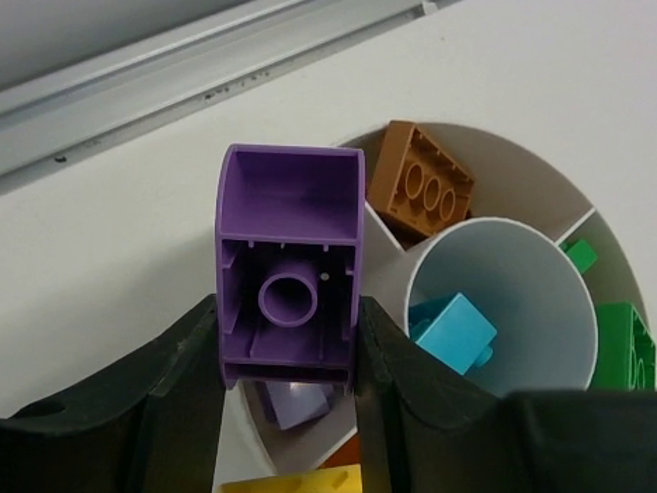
1. Suppose a person claims the teal brick at (458, 332) is farther from the lens than the raised rail at (208, 58). Is that person right or wrong?
Options: right | wrong
wrong
2. Which image half, left or right, should the arm drop a lid in so it shares a side with the raised rail at (208, 58)?
Options: left | right
left
3. If the raised rail at (208, 58) were exchanged with the teal brick at (458, 332), would the raised rail at (208, 58) have to travel rightward in the camera's view?
Options: no | yes
yes
4. Slicing the image top to bottom at a point between the purple lego at (291, 240) and the teal brick at (458, 332), would the teal brick at (458, 332) be in the right or left half?
Options: left | right
right
5. To make 'the purple lego at (291, 240) is ___ the camera than the raised rail at (208, 58)' false, which would you put in the blank, farther from or closer to?
Options: closer to | farther from
farther from
